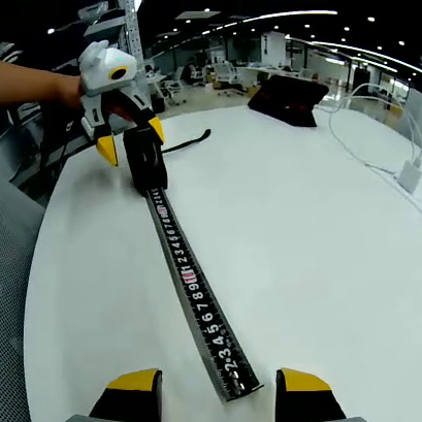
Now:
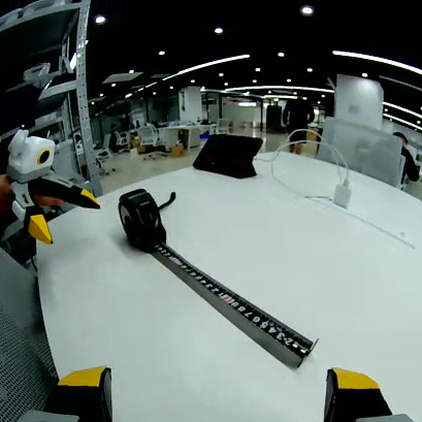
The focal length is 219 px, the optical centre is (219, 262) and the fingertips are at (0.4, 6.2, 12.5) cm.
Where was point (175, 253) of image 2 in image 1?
[168, 201]
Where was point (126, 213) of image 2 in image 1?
[127, 147]
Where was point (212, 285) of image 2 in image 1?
[183, 252]
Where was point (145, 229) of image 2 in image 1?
[145, 167]
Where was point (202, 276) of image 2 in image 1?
[180, 236]
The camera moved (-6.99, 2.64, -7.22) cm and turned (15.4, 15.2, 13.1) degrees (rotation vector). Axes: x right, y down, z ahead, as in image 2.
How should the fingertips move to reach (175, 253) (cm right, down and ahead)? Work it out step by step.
Match in image 1: (168, 201)
Lens distortion: small
With the camera's turn undone = (168, 201) rotated by (-15.4, -15.2, -13.1) degrees = (97, 279)
Parallax in x = 97 − 175 = -78 px
Pixels from centre = 97 − 219 = -122 px
Depth = (focal length × move right − pixels from centre × move ahead) ÷ parallax = (219 × (-6.99) − (-122) × (-7.22)) ÷ (-78) = (-1530.81 − 880.84) ÷ (-78) = -2411.65 ÷ (-78) = 30.9 cm
Right of the camera = (x − centre x) × depth ÷ focal length = (175 − 219) × 30.9 ÷ 219 = -6.2 cm
Down from the camera = (y − centre y) × depth ÷ focal length = (253 − 262) × 30.9 ÷ 219 = -1.3 cm
Offset = (right, down, depth) − fingertips = (-6.2, -1.3, 30.9) − (0.4, 6.2, 12.5) = (-6.6, -7.5, 18.4) cm
Between the fingers? no
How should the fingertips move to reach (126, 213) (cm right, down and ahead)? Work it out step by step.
Match in image 1: (127, 147)
Lens distortion: too large to triangulate
Depth ≈ 30.6 cm
Right of the camera ≈ -14.2 cm
Down from the camera ≈ -7.5 cm
Offset = (right, down, depth) − fingertips = (-14.2, -7.5, 30.6) − (0.4, 6.2, 12.5) = (-14.6, -13.7, 18.1) cm
Between the fingers? no
